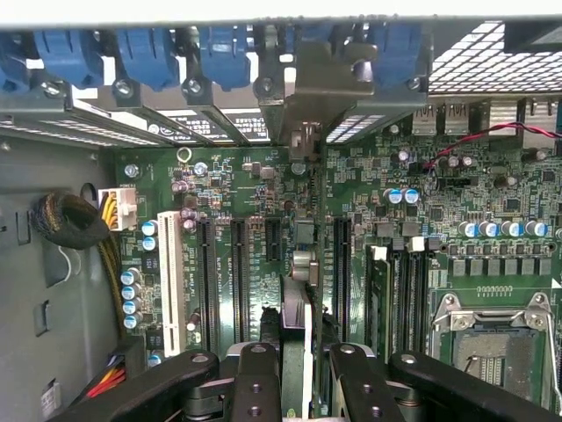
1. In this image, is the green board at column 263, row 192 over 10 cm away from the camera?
Yes
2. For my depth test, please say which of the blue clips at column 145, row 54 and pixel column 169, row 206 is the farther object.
Pixel column 169, row 206.
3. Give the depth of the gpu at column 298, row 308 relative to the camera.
That's 13.6 cm.
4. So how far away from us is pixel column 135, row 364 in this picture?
Around 20.3 cm.
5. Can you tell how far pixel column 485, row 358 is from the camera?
Roughly 21.5 cm from the viewpoint.
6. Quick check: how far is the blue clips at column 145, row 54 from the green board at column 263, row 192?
Estimated: 13.0 cm.
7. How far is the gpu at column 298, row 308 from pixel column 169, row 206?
My estimate is 11.2 cm.
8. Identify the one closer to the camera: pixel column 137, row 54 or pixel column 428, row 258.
Pixel column 137, row 54 sits closer.
